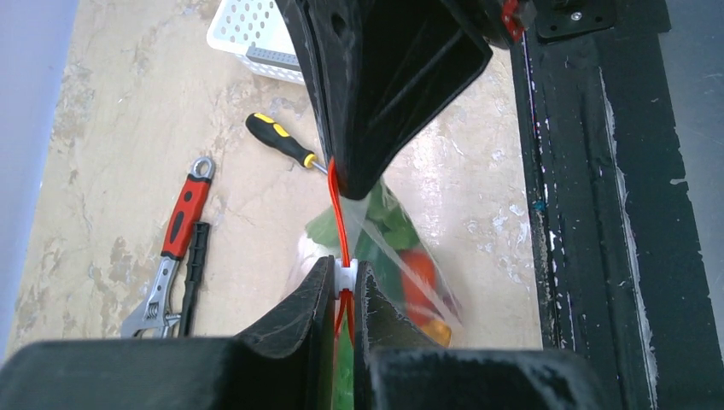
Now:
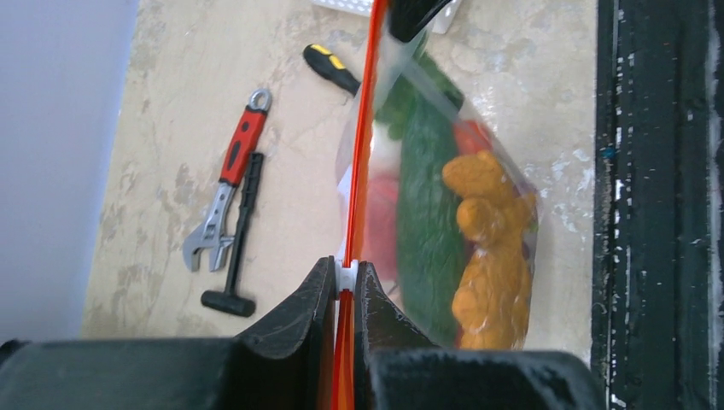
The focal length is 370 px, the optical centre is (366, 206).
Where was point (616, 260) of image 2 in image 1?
[559, 306]
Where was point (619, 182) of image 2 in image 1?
[552, 233]
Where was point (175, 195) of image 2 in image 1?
[110, 272]
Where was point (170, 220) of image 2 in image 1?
[104, 301]
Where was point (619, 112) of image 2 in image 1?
[543, 170]
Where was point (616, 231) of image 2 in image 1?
[556, 278]
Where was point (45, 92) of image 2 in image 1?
out of view
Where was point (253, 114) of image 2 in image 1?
[196, 182]
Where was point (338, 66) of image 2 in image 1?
[282, 134]
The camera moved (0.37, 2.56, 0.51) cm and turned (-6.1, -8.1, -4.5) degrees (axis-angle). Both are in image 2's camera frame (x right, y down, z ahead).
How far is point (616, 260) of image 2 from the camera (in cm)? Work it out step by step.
Match in image 1: (559, 306)
Lens distortion: small
Without the rotation = (559, 306) rotated by (6.1, 8.1, 4.5) degrees = (617, 289)
Shift in y = 289 - 260 = 29 px
Pixels from centre = 289 - 206 = 83 px
Depth = (focal length × move down - pixels from centre × move ahead) / shift = (370 × 2.56 - 83 × 0.51) / 29 = (947.2 - 42.33) / 29 = 904.87 / 29 = 31.2 cm
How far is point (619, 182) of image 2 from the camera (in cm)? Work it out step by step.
Match in image 1: (552, 233)
Lens distortion: small
Without the rotation = (552, 233) rotated by (6.1, 8.1, 4.5) degrees = (621, 212)
Shift in y = 212 - 182 = 30 px
Pixels from centre = 212 - 206 = 6 px
Depth = (focal length × move down - pixels from centre × move ahead) / shift = (370 × 2.56 - 6 × 0.51) / 30 = (947.2 - 3.06) / 30 = 944.14 / 30 = 31.5 cm
